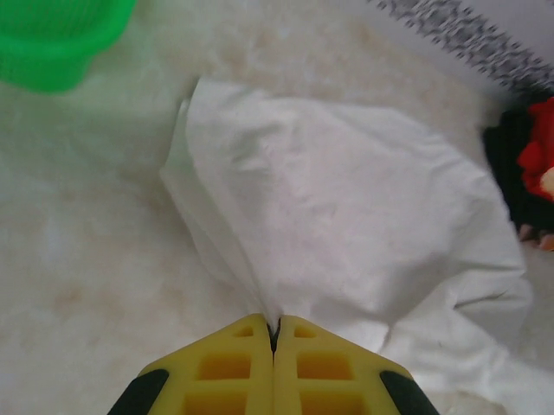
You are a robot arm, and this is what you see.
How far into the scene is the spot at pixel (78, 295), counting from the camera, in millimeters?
around 260 mm
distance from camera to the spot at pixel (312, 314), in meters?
around 0.332 m
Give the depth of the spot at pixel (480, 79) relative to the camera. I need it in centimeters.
around 63.7 cm
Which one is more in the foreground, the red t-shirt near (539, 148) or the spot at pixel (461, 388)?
the spot at pixel (461, 388)
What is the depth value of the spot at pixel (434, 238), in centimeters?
around 45.0 cm
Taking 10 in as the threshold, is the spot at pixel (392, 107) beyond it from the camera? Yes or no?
yes
